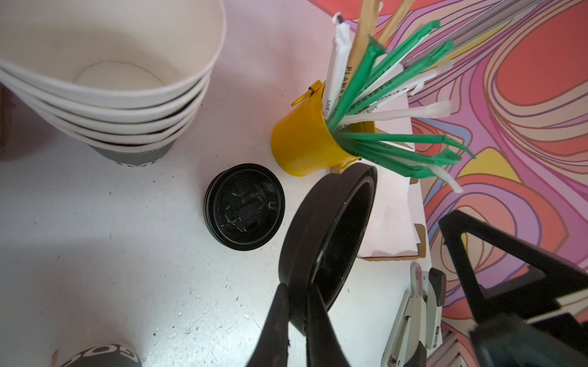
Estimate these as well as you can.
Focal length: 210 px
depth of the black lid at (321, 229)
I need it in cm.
around 8.7 centimeters
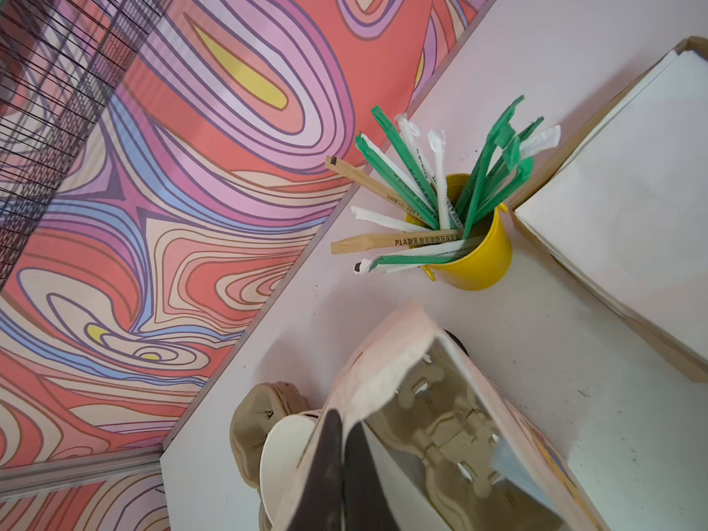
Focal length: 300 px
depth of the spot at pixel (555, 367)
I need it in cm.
around 32.5 centimeters
